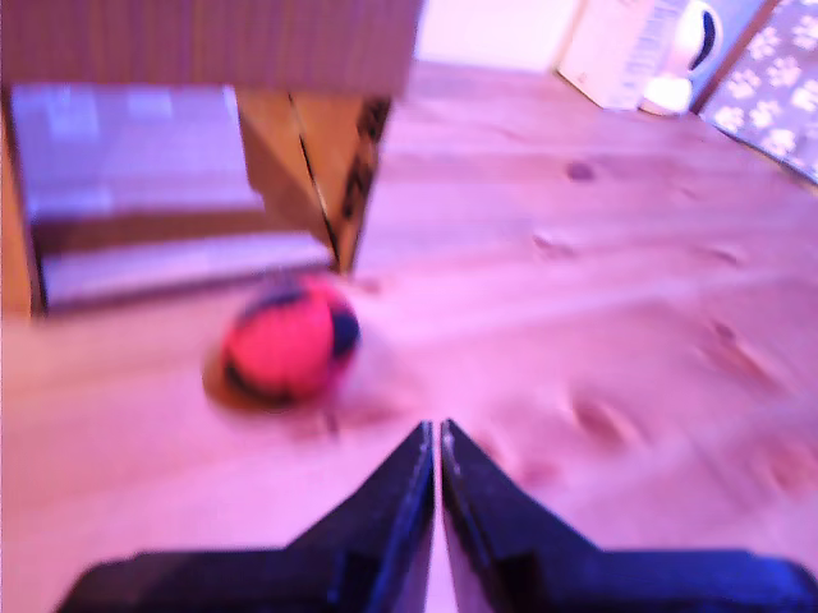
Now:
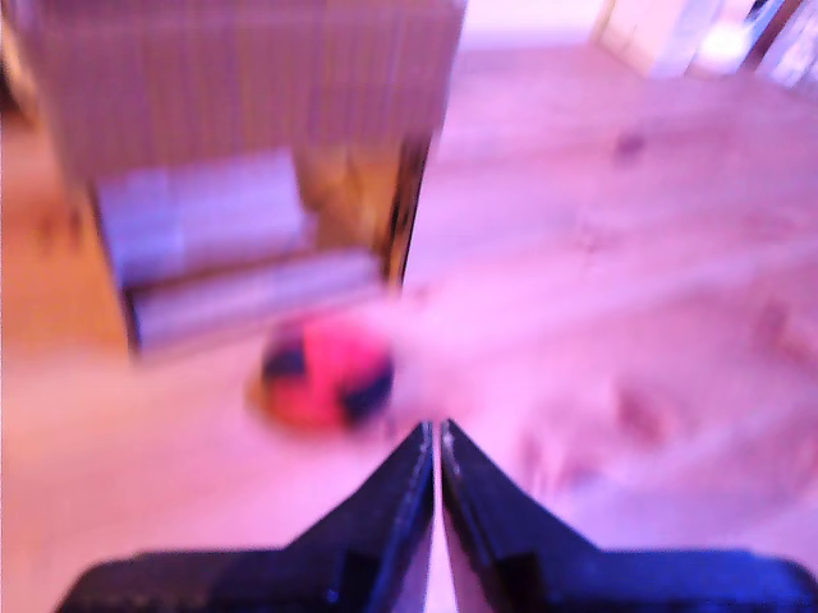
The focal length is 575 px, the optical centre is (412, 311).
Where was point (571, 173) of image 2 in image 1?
[526, 186]
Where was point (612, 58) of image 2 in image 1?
[568, 87]
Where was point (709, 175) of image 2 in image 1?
[658, 203]
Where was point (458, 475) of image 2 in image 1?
on the gripper
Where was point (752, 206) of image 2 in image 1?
[697, 235]
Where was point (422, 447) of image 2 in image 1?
on the gripper
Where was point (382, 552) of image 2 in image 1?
on the gripper
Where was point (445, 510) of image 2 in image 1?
on the gripper
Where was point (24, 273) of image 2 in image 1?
out of view
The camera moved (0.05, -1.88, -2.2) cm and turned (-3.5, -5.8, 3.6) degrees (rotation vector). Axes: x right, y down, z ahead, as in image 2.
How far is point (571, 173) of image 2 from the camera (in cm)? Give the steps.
Match in image 1: (526, 186)
Lens distortion: small
Corrected for the turn = (526, 186) rotated by (3.5, 5.8, -3.6) degrees = (581, 136)
Shift in y = 136 − 173 = -37 px
Pixels from centre = 136 − 311 = -175 px
Depth = (focal length × move down − pixels from centre × move ahead) ÷ shift = (575 × (-1.88) − (-175) × (-2.2)) ÷ (-37) = (-1081 − 385) ÷ (-37) = -1466 ÷ (-37) = 39.6 cm
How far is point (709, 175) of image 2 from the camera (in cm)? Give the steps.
Match in image 1: (658, 203)
Lens distortion: small
Corrected for the turn = (658, 203) rotated by (3.5, 5.8, -3.6) degrees = (725, 141)
Shift in y = 141 − 175 = -34 px
Pixels from centre = 141 − 311 = -170 px
Depth = (focal length × move down − pixels from centre × move ahead) ÷ shift = (575 × (-1.88) − (-170) × (-2.2)) ÷ (-34) = (-1081 − 374) ÷ (-34) = -1455 ÷ (-34) = 42.8 cm
